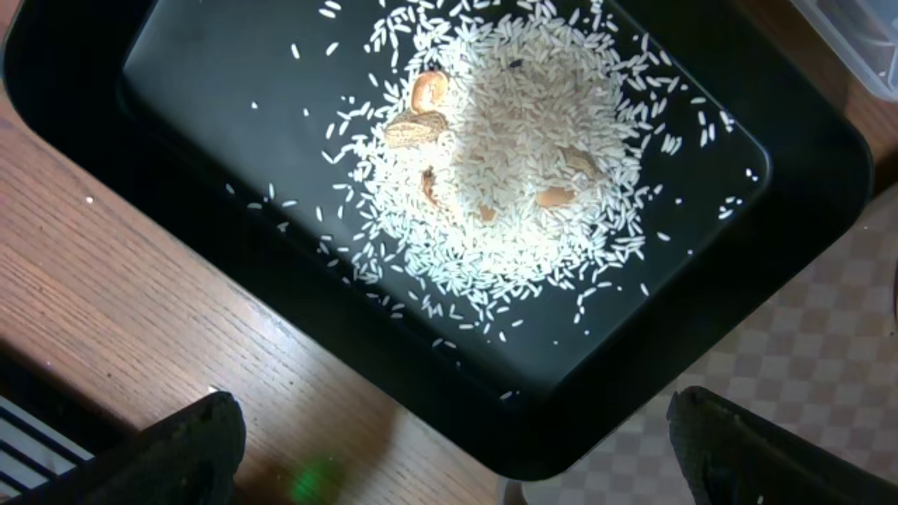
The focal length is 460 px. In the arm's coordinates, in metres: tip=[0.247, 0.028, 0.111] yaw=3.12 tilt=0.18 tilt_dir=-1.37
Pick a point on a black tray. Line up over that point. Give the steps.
Black tray: pixel (211, 84)
Where the gripper would land: (461, 256)
Offset right in the picture ≈ -0.111 m
Offset up in the picture ≈ 0.074 m
Picture right, in the arm's axes = (cos(yaw), sin(yaw)) = (cos(3.12), sin(3.12)) = (-1.000, 0.022)
Picture up, in the arm's axes = (-sin(yaw), cos(yaw)) = (-0.022, -1.000)
Move = offset right · picture right + offset up · picture up = -0.111 · (-1.000, 0.022) + 0.074 · (-0.022, -1.000) = (0.109, -0.076) m
Target = tip + move = (0.247, 0.028) + (0.109, -0.076) = (0.356, -0.048) m
Length of the move = √(0.109² + (-0.076)²) = 0.133 m
Already lined up (within 0.02 m)? 0.133 ≥ 0.02, so no
